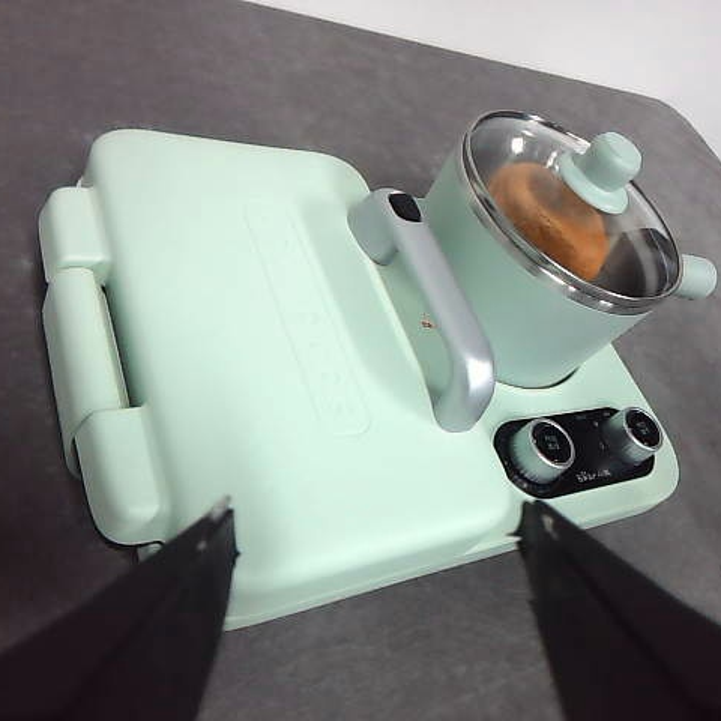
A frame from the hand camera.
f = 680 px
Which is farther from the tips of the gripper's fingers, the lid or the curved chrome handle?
The lid
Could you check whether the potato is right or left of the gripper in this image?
Right
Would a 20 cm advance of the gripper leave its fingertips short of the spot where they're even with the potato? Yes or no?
Yes
